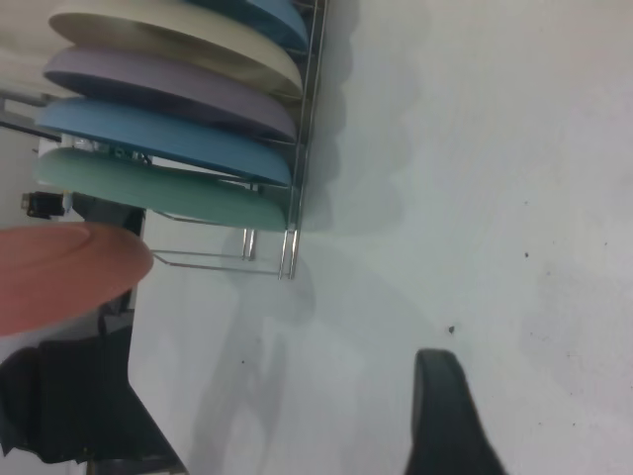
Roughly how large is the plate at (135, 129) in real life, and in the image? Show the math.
Real size: about 16.4 cm
Edge pixels: (47, 107), (288, 167)
Size in pixels = sqrt((288 - 47)^2 + (167 - 107)^2) = 248 px
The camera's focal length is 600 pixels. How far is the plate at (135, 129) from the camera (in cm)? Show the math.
Depth = focal length * real size / size in pixels = 600 * 16.4 / 248 = 39.7 cm
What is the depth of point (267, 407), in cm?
52.3
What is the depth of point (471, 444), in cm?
9.0
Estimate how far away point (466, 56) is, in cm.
35.3
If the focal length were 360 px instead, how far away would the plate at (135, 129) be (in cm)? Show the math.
Depth = focal length * real size / size in pixels = 360 * 16.4 / 248 = 23.8 cm
